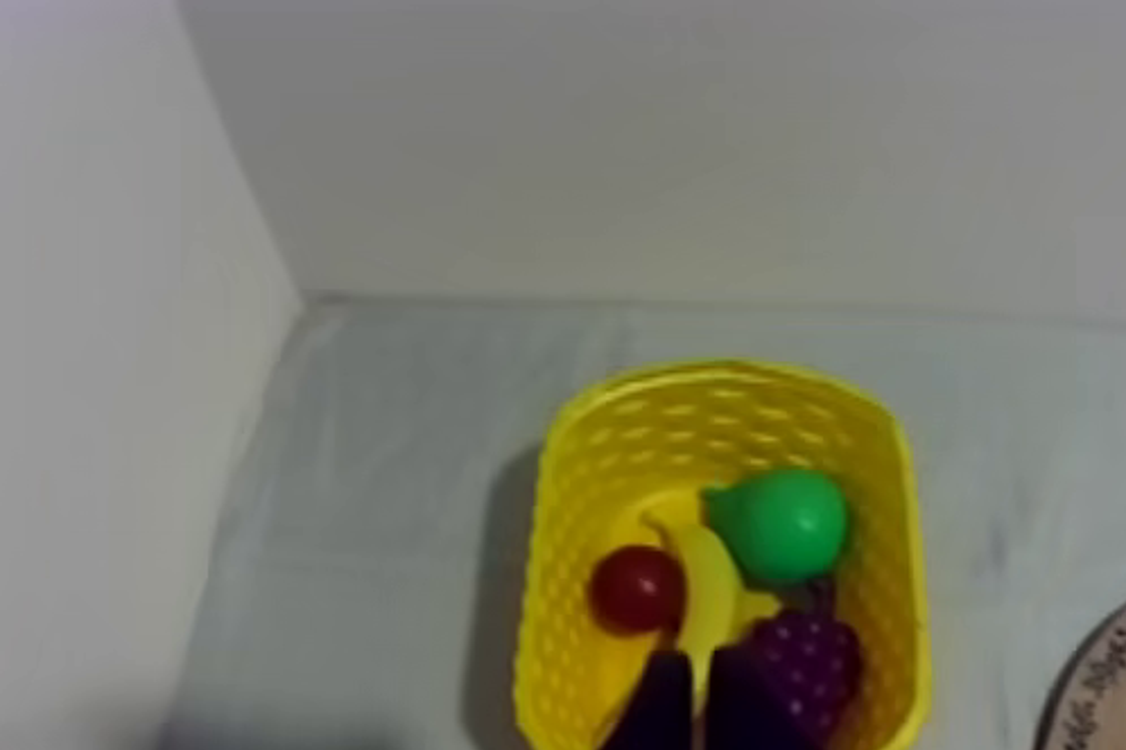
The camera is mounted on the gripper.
1. Do you know how wide the small red fruit at (638, 572) is?
A) 1 cm B) 2 cm C) 3 cm D) 5 cm
D)
2. Compute the depth of the small red fruit at (638, 572) in camera coordinates.
A) 9 cm B) 15 cm C) 27 cm D) 47 cm
D)
